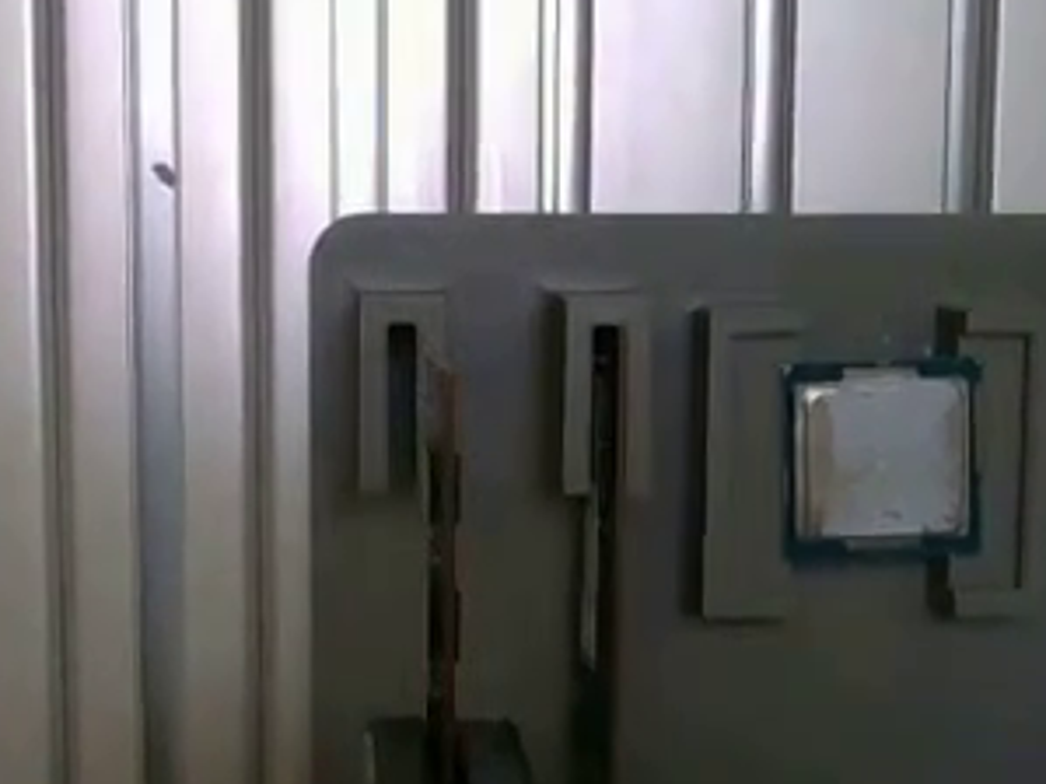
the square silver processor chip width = 0.03 m
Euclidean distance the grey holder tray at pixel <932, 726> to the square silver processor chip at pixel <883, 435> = 0.06 m
